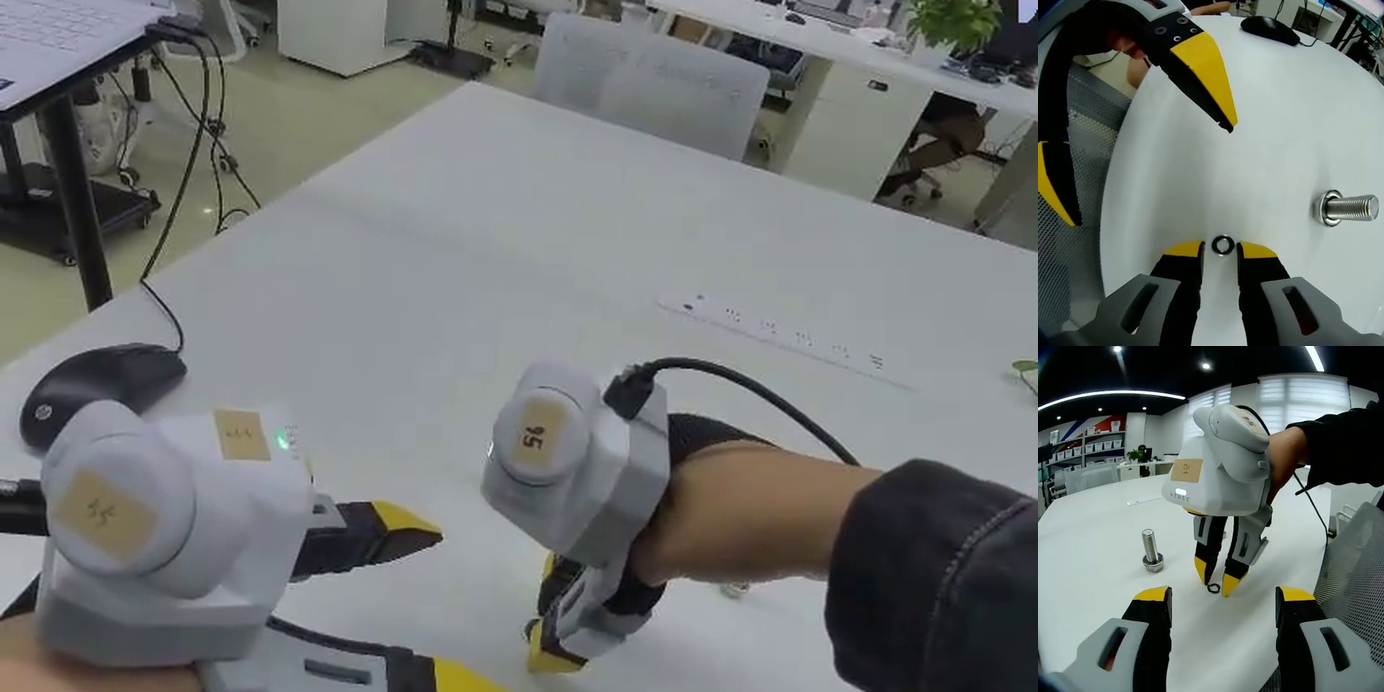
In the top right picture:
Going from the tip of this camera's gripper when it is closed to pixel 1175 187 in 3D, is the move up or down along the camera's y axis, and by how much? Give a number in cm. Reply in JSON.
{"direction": "up", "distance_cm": 5.2}

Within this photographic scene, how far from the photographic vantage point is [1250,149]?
13.6 centimetres

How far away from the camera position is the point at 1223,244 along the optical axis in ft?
0.40

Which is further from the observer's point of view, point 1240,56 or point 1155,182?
point 1240,56

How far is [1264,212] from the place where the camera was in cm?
12.5

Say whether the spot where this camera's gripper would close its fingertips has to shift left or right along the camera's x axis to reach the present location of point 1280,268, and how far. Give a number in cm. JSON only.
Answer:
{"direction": "right", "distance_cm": 3.0}

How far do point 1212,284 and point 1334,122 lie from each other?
0.757 ft

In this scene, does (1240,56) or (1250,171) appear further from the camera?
(1240,56)

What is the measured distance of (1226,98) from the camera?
0.211 feet

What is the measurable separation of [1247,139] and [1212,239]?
0.314 feet

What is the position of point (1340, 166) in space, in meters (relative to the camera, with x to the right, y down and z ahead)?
(0.148, -0.009, 0.129)

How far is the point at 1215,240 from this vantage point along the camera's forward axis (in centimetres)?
12.1

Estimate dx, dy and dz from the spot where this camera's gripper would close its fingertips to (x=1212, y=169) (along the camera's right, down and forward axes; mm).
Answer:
(-6, -67, 10)

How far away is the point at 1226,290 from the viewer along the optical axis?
11.1 centimetres

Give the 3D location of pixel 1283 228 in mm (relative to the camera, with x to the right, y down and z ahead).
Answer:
(65, 50, 121)

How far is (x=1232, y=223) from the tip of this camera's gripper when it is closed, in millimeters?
24

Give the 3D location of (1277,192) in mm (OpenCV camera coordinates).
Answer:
(60, 18, 128)

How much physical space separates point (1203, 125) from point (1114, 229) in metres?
0.14

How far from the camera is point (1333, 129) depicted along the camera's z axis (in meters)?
0.14

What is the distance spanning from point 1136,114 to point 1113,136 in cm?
4.0

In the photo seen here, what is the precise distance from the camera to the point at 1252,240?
0.394 ft

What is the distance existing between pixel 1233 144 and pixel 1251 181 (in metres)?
0.04

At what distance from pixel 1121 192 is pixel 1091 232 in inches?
2.74

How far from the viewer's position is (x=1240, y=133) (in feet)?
0.46
